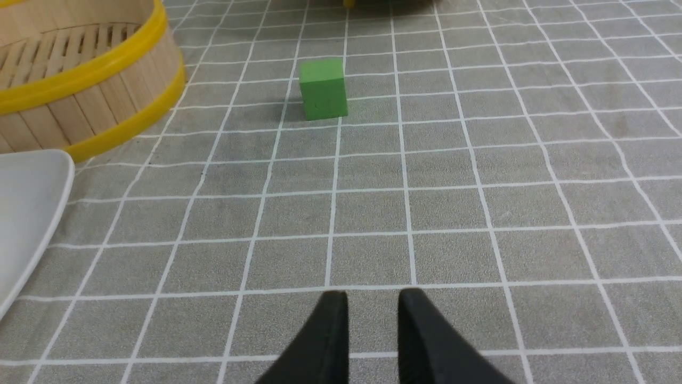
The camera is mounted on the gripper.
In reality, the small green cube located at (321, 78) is 3.4 cm wide.
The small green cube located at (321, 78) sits 37.1 cm from the camera.
